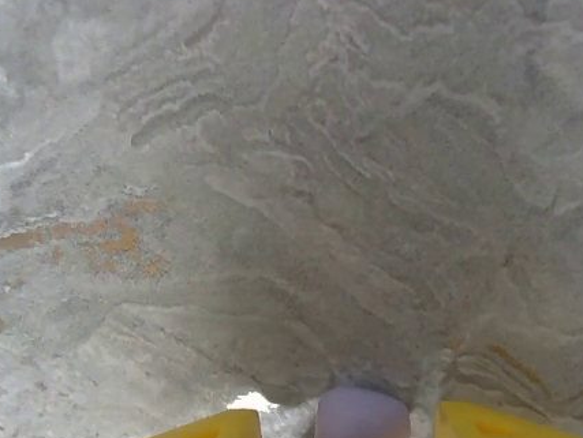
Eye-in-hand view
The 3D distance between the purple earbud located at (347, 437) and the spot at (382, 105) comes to 5.3 cm.
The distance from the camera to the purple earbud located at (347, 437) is 8.6 cm.
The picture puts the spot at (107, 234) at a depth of 9.8 cm.
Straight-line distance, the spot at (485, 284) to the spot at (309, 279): 2.9 cm.
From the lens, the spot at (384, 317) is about 9.0 cm away.
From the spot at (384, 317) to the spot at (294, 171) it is 2.9 cm.
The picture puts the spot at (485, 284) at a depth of 8.4 cm.
